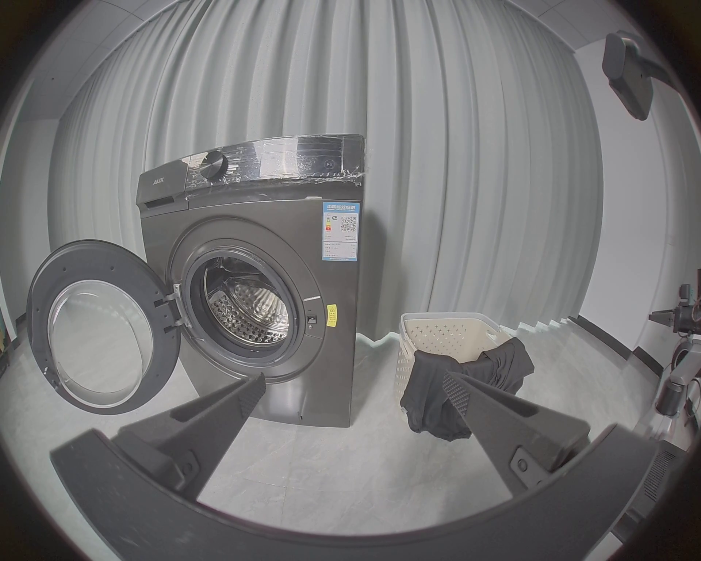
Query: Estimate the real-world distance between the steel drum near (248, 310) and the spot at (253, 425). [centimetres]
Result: That's roughly 45.2 cm.
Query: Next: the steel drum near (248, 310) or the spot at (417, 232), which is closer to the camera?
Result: The steel drum near (248, 310) is closest.
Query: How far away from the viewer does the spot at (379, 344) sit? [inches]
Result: Somewhere near 41.9 in.
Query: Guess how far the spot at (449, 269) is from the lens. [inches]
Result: About 38.0 in from the camera.
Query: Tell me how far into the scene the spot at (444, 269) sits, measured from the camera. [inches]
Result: Estimated at 38.5 in.
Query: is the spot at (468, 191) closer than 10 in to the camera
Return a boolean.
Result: false
